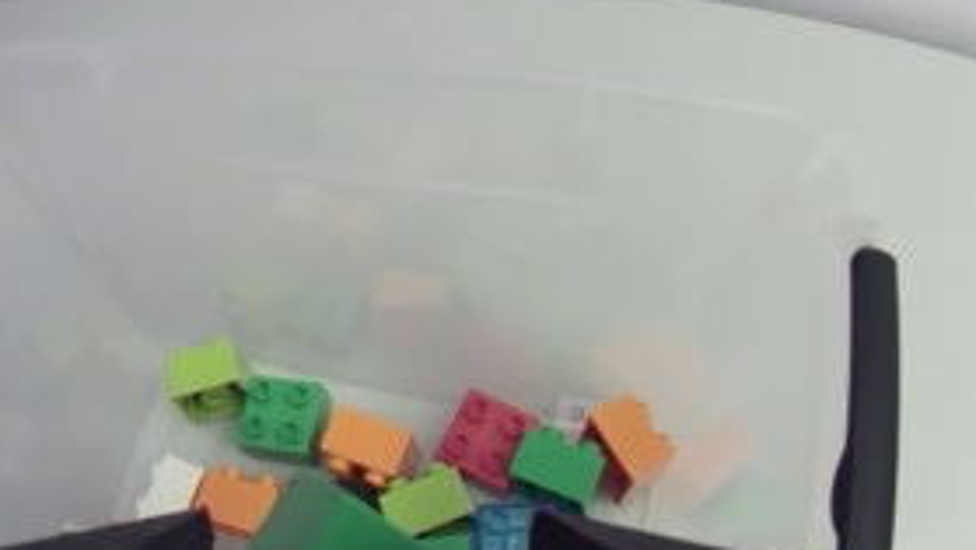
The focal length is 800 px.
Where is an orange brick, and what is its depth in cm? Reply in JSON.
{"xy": [369, 450], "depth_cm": 30.0}
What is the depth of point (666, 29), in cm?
41.2
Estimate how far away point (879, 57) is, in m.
0.380
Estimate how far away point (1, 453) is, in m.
0.274
